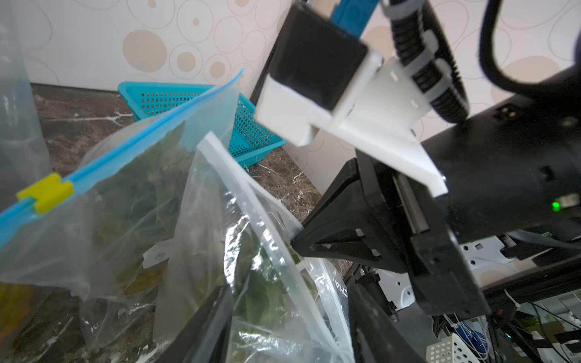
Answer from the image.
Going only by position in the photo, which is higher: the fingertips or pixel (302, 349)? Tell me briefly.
In the photo, the fingertips appear higher than pixel (302, 349).
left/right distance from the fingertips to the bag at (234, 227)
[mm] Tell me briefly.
Roughly 37 millimeters left for the bag at (234, 227).
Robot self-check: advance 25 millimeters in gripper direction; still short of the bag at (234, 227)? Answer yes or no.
Yes
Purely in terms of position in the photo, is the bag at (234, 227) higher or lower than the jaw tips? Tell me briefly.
The bag at (234, 227) is higher in the photo.
